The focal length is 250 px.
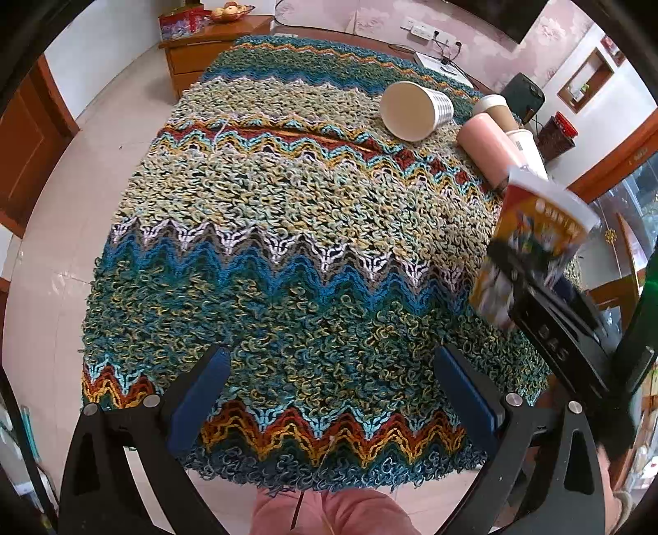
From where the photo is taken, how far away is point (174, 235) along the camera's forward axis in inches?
7.36

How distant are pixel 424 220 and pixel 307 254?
0.12 metres

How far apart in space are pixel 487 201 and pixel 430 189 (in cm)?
9.0

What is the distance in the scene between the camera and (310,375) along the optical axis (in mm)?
173

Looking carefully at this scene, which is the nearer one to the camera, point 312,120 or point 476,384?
point 476,384

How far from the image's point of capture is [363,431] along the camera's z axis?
16.8cm

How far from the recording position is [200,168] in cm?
20.9

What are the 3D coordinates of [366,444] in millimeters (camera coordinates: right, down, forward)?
(28, 133, 165)

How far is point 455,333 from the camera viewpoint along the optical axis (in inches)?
7.98

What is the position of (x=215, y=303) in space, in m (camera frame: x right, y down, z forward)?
(-0.087, 0.021, 0.178)

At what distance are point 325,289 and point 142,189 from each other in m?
0.21

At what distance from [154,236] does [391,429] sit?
25.9 centimetres

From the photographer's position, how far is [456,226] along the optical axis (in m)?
0.23

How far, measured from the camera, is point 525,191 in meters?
0.12

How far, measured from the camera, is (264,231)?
0.656ft

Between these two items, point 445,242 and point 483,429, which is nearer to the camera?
point 483,429

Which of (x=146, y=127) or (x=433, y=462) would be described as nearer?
(x=433, y=462)

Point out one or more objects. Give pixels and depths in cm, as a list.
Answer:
- striped white cup [415,109]: 21.8 cm
- pink cup [487,152]: 23.9 cm
- orange printed cup [535,243]: 12.0 cm
- knitted zigzag blanket [288,231]: 20.4 cm
